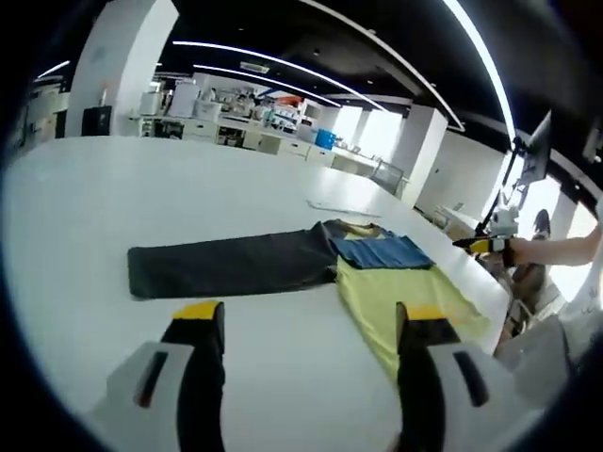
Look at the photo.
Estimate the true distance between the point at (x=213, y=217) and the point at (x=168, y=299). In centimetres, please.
21.1

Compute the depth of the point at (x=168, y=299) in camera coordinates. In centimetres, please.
17.6

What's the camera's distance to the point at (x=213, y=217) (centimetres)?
36.0

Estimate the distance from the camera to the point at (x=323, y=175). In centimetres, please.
94.0

